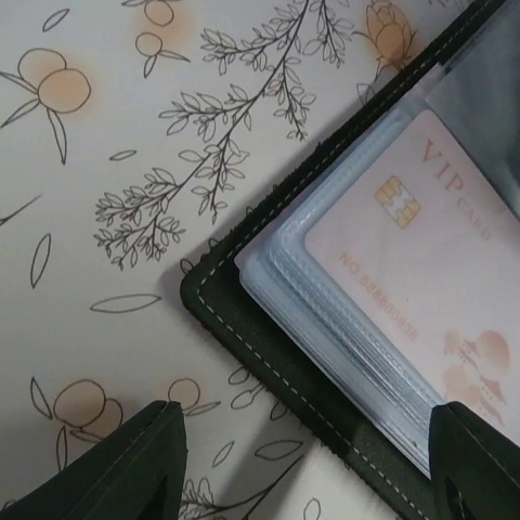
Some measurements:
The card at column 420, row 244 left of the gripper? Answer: Nope
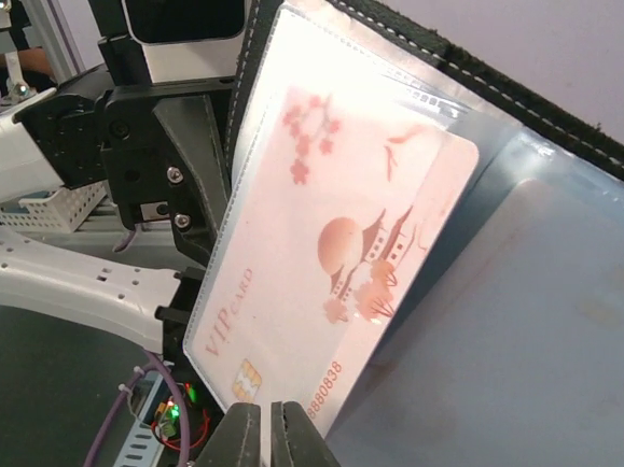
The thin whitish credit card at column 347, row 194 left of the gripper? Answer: Nope
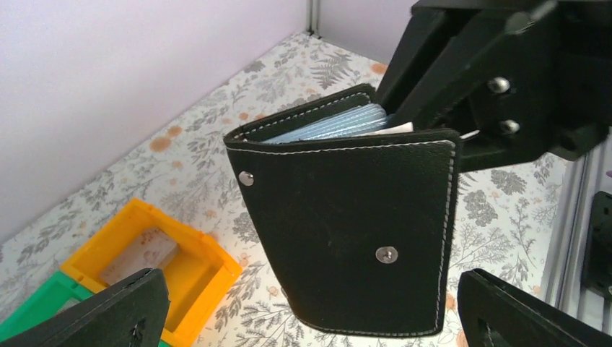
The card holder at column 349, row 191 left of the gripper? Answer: Nope
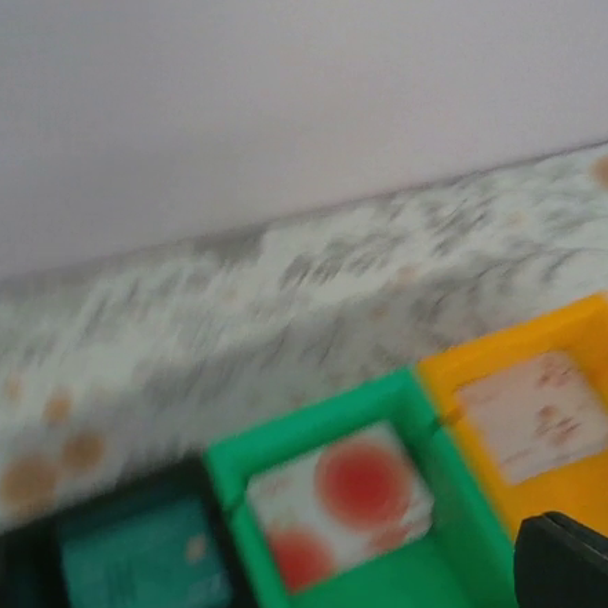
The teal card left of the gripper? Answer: Yep
